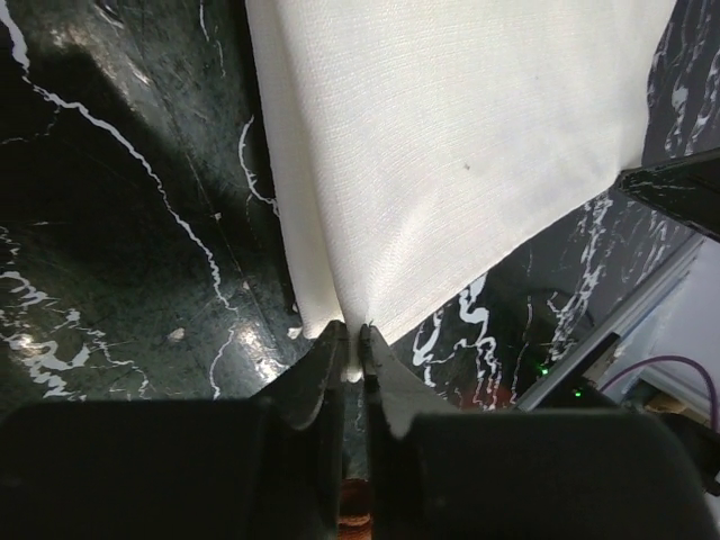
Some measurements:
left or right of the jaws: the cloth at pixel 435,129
right
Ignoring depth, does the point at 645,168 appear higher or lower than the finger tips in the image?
higher
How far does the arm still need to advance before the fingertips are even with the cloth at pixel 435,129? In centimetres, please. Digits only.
7.3
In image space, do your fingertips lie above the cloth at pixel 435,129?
no
